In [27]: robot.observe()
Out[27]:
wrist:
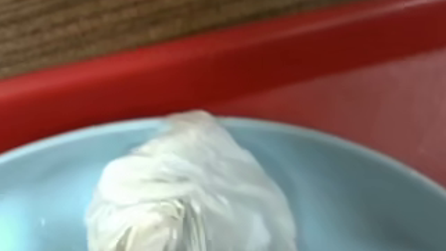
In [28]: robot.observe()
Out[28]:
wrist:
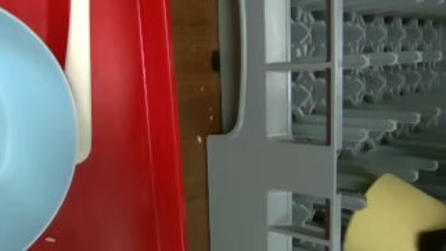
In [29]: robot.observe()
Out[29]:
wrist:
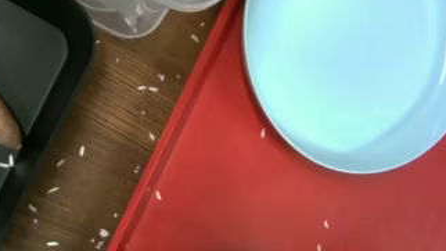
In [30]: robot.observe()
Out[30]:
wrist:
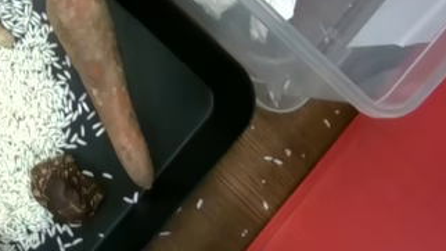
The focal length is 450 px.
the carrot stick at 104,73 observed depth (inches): 9
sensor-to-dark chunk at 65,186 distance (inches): 9
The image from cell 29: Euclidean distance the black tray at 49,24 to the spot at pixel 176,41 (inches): 3
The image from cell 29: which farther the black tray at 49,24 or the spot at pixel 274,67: spot at pixel 274,67
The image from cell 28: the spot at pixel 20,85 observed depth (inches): 8
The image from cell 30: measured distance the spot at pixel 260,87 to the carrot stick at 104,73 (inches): 4
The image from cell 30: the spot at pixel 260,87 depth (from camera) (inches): 12
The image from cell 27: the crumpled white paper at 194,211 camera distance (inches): 4
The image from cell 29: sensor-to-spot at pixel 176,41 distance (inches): 11
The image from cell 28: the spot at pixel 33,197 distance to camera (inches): 8
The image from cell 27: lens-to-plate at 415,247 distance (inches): 4
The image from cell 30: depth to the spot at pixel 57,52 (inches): 10
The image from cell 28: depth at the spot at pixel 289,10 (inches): 12
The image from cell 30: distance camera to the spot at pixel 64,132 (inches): 10
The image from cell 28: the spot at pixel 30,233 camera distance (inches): 8
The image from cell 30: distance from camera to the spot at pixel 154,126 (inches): 11
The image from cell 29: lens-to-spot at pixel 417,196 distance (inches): 15
